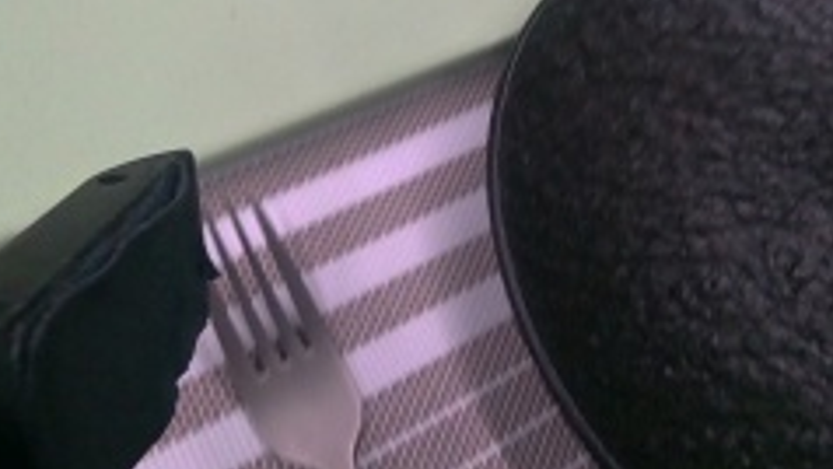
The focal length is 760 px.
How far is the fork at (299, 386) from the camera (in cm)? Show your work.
Real size ≈ 2.4 cm
Opposite edges: (248, 413), (345, 364)
Size in the image = sqrt((345 - 248)^2 + (413 - 364)^2) = 109 px
Depth = focal length * real size / size in the image = 760 * 2.4 / 109 = 16.7 cm
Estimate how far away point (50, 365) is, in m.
0.064
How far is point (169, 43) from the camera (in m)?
0.212
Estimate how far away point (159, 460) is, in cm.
16.4
